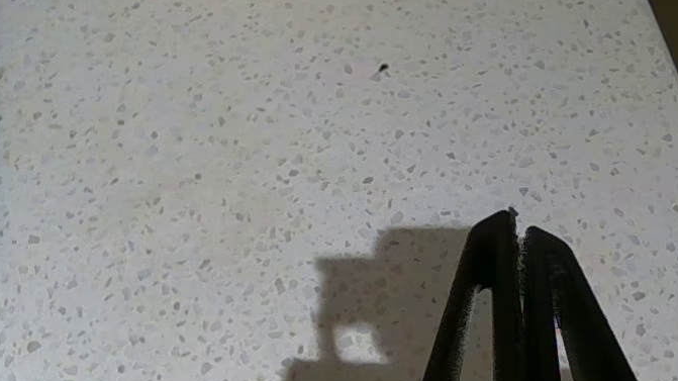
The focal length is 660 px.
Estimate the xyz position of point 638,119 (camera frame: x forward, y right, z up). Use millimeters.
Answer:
(261, 124, 30)

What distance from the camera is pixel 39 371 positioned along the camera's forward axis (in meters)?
0.259

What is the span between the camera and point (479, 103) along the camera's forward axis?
0.277 meters

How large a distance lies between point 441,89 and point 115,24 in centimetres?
14.9

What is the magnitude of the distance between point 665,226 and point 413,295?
103 mm

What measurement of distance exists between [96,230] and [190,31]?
0.322 ft

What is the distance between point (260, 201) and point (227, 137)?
0.033 m

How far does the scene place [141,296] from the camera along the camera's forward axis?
264mm

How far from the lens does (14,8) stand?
334 mm

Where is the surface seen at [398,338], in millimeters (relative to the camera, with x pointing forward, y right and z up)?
(240, 22, -55)

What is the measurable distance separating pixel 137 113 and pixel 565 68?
0.599 feet

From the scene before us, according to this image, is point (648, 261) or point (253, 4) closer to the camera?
point (648, 261)

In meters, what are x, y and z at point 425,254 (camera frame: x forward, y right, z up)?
(0.253, 0.034, -0.025)

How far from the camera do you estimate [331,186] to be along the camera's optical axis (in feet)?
0.889

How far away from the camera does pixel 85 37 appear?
32.1 centimetres

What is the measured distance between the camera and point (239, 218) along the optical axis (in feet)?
0.890

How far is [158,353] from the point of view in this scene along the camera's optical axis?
0.254 metres

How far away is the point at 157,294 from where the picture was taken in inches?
10.37

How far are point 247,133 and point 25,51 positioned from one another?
0.111 meters
